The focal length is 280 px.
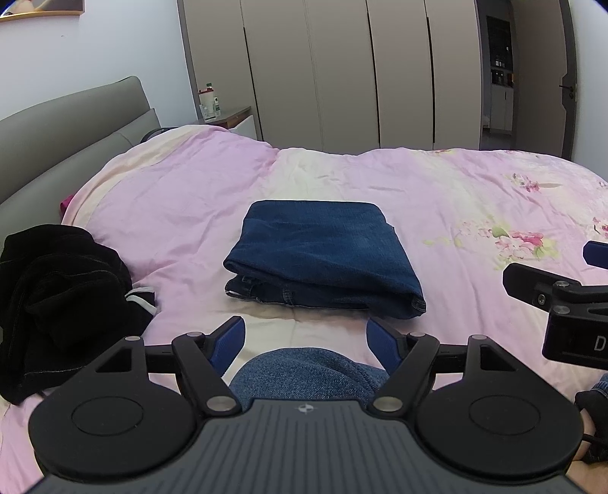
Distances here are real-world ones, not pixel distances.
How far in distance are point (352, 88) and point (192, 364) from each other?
6.679 feet

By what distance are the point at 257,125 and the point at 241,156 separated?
1204 millimetres

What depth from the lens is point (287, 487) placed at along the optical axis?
37mm

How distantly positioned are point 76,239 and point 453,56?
2294mm

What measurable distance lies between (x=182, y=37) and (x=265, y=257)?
210.3 centimetres

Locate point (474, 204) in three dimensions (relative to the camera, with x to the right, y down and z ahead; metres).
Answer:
(0.402, -0.122, 0.574)

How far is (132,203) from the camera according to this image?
1.866ft

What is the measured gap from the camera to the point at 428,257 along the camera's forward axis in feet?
1.493

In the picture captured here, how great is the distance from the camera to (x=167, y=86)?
1.403m

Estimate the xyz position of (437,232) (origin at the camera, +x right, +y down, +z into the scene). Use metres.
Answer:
(0.259, -0.046, 0.510)

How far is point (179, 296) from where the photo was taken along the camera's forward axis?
447mm

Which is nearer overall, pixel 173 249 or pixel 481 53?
pixel 173 249

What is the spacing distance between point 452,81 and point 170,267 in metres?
2.124

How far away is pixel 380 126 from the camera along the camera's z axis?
1825 mm

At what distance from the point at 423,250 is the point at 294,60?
5.788 feet

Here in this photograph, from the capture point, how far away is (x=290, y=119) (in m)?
1.853

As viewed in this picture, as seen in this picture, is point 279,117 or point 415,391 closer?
point 415,391

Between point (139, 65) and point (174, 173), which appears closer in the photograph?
point (174, 173)

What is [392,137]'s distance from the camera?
186.3 cm

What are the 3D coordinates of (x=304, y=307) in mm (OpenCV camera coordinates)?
(-2, 75, 405)

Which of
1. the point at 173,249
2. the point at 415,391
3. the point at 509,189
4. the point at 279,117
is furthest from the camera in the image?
the point at 279,117

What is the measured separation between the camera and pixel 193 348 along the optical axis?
8.7 cm

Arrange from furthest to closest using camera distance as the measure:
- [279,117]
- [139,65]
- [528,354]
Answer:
[279,117] > [139,65] > [528,354]
